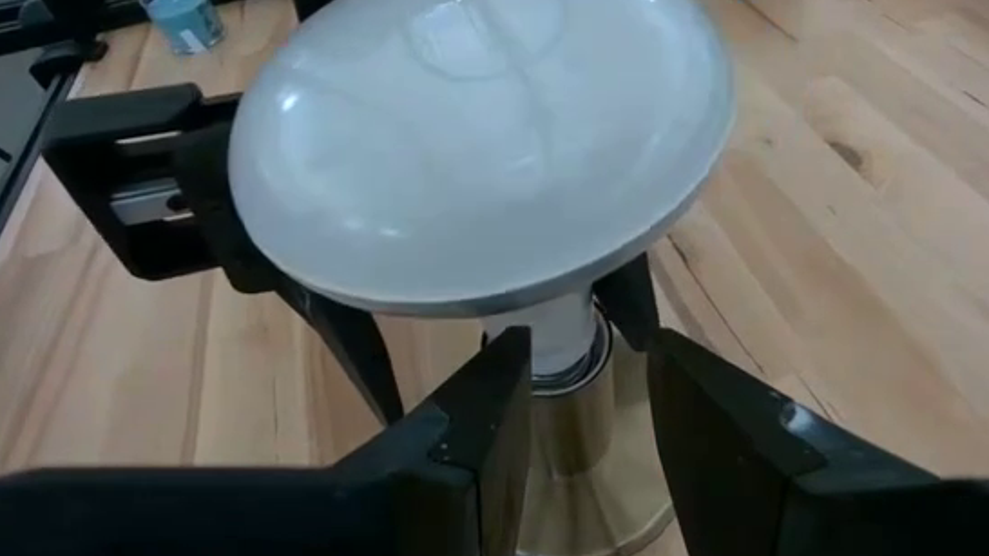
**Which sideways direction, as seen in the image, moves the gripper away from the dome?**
right

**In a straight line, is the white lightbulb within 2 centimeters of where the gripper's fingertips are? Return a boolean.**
false

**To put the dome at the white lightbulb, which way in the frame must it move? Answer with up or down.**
up

